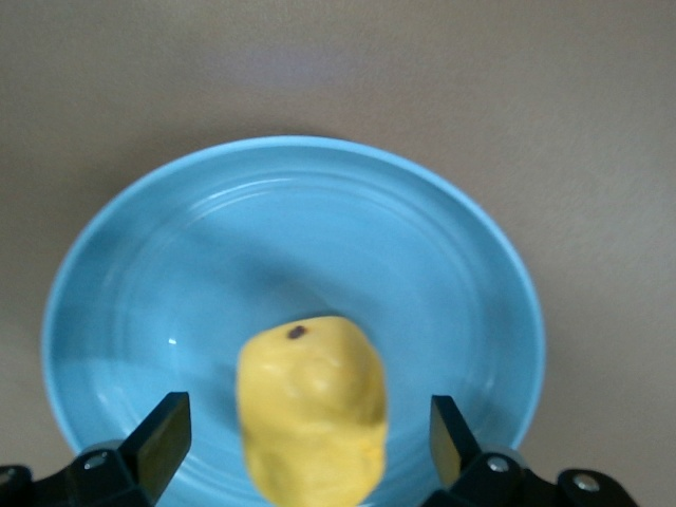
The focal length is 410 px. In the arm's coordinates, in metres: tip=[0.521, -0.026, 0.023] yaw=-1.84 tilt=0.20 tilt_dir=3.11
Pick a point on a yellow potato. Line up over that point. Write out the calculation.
Yellow potato: at (313, 407)
Spot straight below the gripper: (313, 403)
Gap right in the image: about 0.000 m
Gap up in the image: about 0.012 m
Image right, in the arm's axes = (cos(yaw), sin(yaw)) = (cos(-1.84), sin(-1.84)) = (-0.266, -0.964)
Image up, in the arm's axes = (-sin(yaw), cos(yaw)) = (0.964, -0.266)
Move = gap right * image right + gap up * image up = 0.000 * (-0.266, -0.964) + 0.012 * (0.964, -0.266) = (0.012, -0.003) m
Target = tip + move = (0.521, -0.026) + (0.012, -0.003) = (0.533, -0.029) m
Distance to move = sqrt(0.012^2 + (-0.003)^2) = 0.012 m
Already lined up (within 0.02 m)? 0.012 < 0.02, so yes
